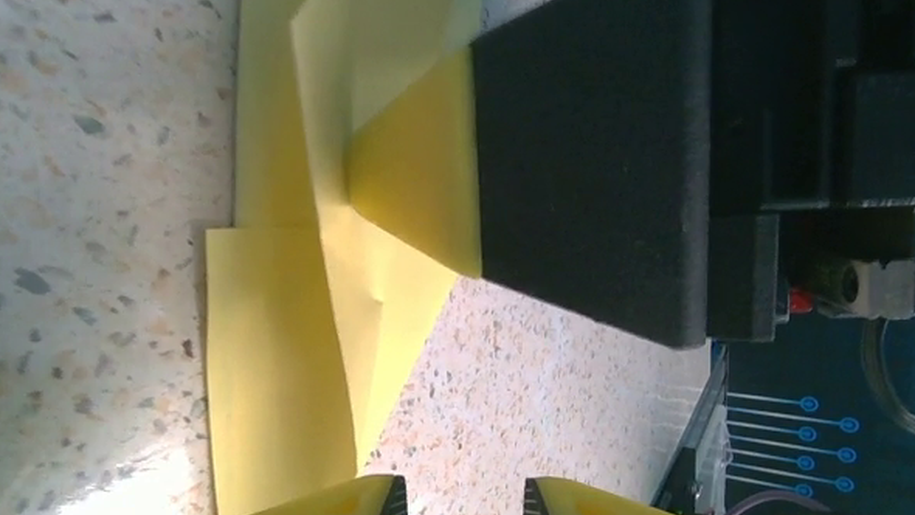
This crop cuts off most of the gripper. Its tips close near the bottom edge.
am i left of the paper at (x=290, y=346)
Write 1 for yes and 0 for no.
0

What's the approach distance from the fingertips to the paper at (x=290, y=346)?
41 mm.

